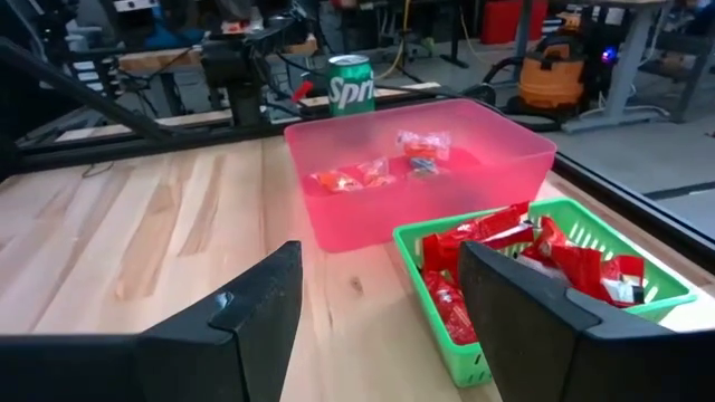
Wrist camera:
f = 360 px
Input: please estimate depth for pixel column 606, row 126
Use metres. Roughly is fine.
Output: 2.6 meters
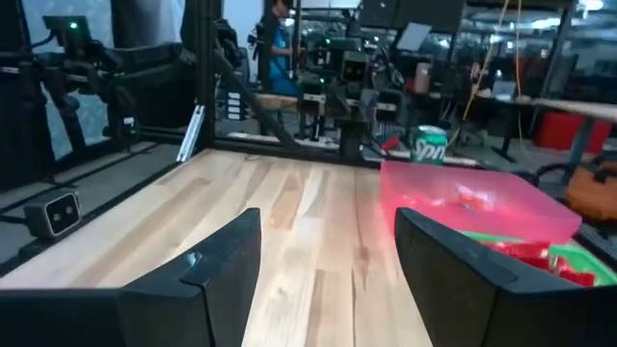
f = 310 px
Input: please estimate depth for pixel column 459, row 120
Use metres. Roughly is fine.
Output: 4.1 meters
